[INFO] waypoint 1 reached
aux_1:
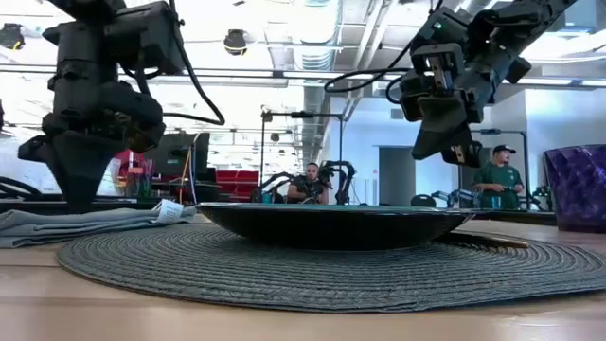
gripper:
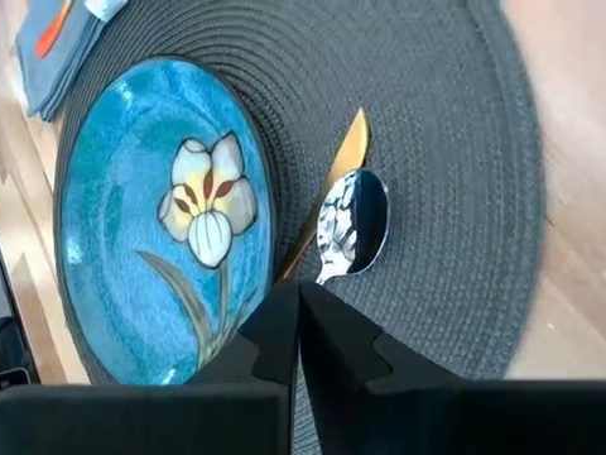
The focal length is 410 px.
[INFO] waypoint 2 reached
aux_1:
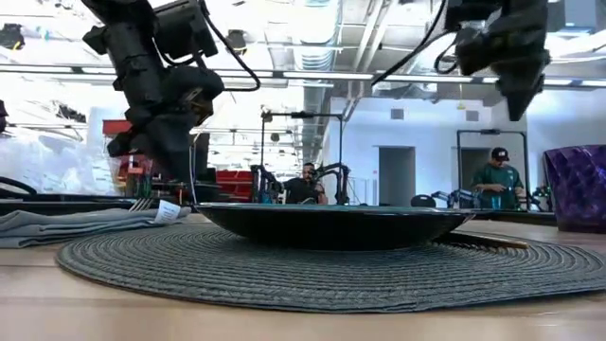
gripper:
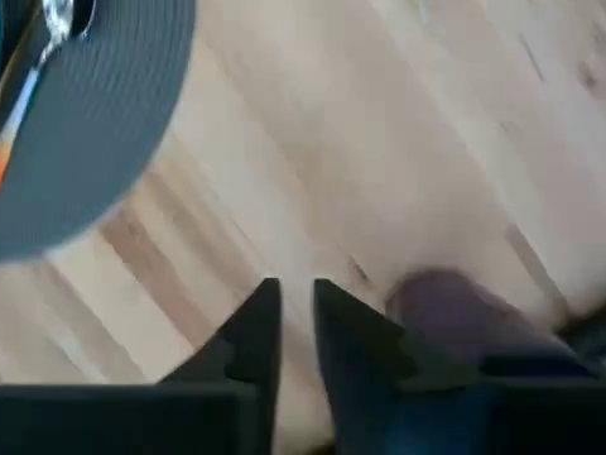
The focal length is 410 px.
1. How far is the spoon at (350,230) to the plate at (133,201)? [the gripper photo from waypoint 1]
16.9 centimetres
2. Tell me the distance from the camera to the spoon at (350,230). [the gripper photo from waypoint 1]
17.5 centimetres
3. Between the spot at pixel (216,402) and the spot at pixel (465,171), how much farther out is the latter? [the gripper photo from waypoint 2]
21.3 centimetres
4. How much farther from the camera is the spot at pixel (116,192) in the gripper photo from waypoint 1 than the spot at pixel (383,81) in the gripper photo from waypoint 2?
4.2 centimetres
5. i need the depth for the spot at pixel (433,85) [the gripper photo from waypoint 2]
23.7 centimetres
